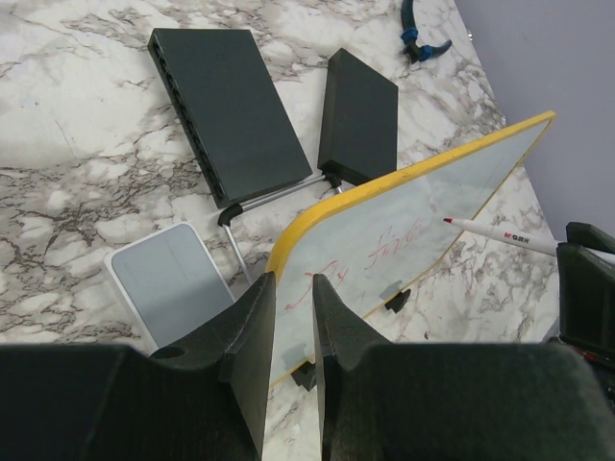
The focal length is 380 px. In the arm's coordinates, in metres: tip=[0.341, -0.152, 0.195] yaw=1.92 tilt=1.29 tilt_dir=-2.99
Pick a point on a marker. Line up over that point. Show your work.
Marker: at (500, 233)
Spot straight below the gripper: (179, 323)
Gap right in the image: about 0.161 m
Gap up in the image: about 0.053 m
Image right, in the arm's axes = (cos(yaw), sin(yaw)) = (cos(1.92), sin(1.92)) = (-0.342, 0.940)
Image up, in the arm's axes = (-sin(yaw), cos(yaw)) = (-0.940, -0.342)
Move = gap right * image right + gap up * image up = 0.161 * (-0.342, 0.940) + 0.053 * (-0.940, -0.342) = (-0.105, 0.133) m
Target = tip + move = (0.341, -0.152) + (-0.105, 0.133) = (0.236, -0.019) m
Length of the move = sqrt((-0.105)^2 + 0.133^2) = 0.169 m
Lined up before the move (within 0.02 m)? 0.169 >= 0.02, so no
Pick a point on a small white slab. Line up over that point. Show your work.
Small white slab: at (168, 279)
Spot straight below the gripper: (179, 323)
Gap right in the image: about -0.012 m
Gap up in the image: about 0.031 m
Image right, in the arm's axes = (cos(yaw), sin(yaw)) = (cos(1.92), sin(1.92)) = (-0.342, 0.940)
Image up, in the arm's axes = (-sin(yaw), cos(yaw)) = (-0.940, -0.342)
Move = gap right * image right + gap up * image up = -0.012 * (-0.342, 0.940) + 0.031 * (-0.940, -0.342) = (-0.025, -0.022) m
Target = tip + move = (0.341, -0.152) + (-0.025, -0.022) = (0.316, -0.174) m
Length of the move = sqrt((-0.025)^2 + (-0.022)^2) = 0.033 m
Lined up before the move (within 0.02 m)? 0.033 >= 0.02, so no
